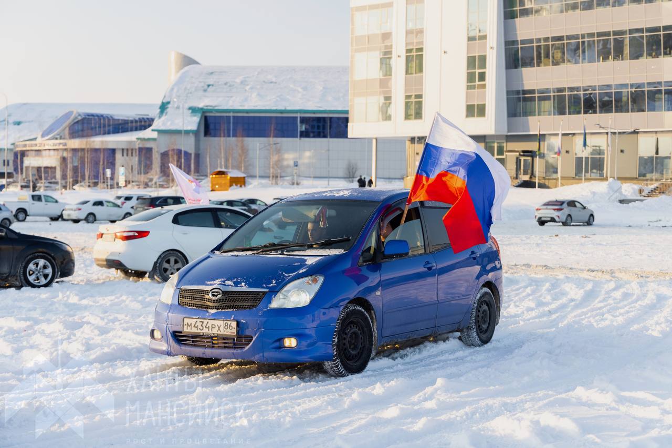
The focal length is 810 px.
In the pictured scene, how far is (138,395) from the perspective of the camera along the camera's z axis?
6.24 meters

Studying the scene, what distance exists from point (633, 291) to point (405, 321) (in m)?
6.76

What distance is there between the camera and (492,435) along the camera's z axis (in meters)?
5.10

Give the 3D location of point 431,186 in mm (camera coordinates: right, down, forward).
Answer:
(1021, -397, 8641)

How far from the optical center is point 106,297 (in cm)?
1224

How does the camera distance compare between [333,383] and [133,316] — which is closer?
[333,383]

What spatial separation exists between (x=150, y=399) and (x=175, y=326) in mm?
1017

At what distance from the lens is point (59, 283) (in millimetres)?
14211

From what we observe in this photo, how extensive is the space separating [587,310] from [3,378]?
7557 millimetres

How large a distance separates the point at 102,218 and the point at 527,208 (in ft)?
80.5

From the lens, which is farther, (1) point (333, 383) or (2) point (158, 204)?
(2) point (158, 204)

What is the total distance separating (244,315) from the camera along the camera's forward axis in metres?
6.76

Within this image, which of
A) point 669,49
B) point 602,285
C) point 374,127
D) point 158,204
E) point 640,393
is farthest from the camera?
point 374,127

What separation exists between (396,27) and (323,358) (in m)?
65.1

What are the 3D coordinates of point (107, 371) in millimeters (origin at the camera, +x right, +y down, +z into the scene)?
(-1991, 1284, 7059)

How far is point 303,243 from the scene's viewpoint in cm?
777

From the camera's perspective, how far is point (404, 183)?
76250 millimetres

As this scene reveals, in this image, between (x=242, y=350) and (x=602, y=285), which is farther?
(x=602, y=285)

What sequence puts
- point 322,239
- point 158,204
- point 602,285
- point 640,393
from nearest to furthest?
point 640,393, point 322,239, point 602,285, point 158,204

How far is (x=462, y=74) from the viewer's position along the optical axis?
6631 cm

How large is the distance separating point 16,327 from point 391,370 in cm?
461

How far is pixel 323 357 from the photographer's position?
6801 millimetres

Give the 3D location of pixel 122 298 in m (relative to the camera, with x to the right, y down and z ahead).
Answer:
(-3.18, 1.10, 12.06)
